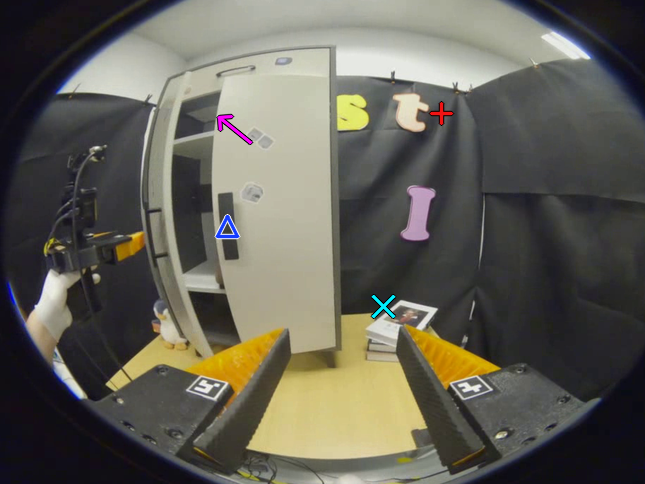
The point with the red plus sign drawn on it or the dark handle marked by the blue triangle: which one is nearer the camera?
The dark handle marked by the blue triangle.
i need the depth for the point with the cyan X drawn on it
~109.9 centimeters.
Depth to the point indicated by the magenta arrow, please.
~37.4 centimeters.
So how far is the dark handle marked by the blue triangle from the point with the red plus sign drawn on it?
~127.3 centimeters.
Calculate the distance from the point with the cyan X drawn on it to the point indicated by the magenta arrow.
~112.8 centimeters.
